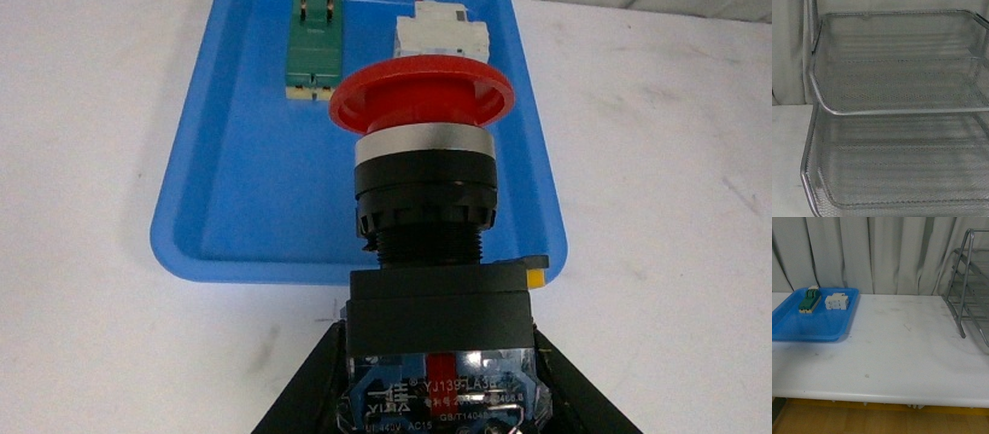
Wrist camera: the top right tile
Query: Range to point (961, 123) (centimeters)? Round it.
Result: about 69 cm
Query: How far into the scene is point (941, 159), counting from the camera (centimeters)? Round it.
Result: about 59 cm
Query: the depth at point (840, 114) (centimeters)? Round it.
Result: about 38 cm
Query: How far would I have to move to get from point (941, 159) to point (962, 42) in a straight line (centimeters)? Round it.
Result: about 29 cm
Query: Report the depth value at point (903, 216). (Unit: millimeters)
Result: about 332 mm
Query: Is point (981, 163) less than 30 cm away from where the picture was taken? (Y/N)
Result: N
